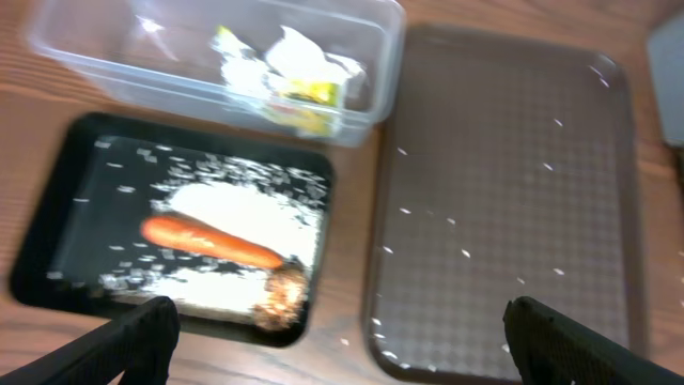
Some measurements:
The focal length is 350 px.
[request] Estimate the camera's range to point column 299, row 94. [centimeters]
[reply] 37.9
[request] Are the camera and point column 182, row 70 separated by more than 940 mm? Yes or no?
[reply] no
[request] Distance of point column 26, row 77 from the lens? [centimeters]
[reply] 38.9
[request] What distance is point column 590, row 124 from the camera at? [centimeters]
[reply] 42.5
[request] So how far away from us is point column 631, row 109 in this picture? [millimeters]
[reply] 434
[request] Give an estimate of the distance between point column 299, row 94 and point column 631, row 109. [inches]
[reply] 16.3
